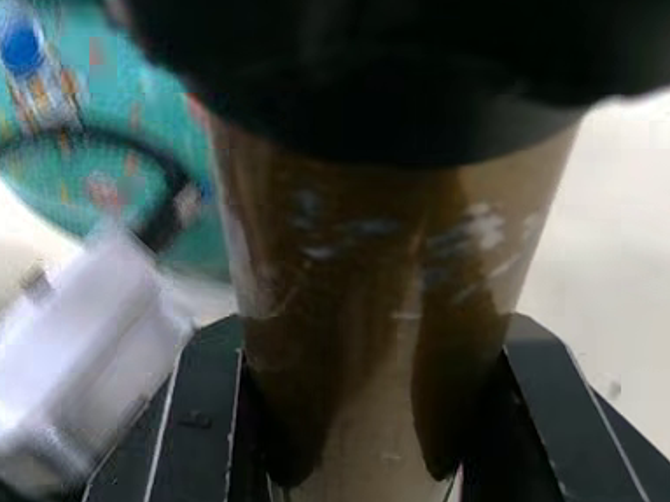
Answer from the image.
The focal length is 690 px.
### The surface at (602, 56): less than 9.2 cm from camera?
Yep.

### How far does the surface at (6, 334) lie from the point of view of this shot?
Approx. 12.3 cm.

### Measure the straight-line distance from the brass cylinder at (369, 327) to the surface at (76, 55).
Approx. 14.1 cm.

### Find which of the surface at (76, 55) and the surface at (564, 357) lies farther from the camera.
The surface at (76, 55).

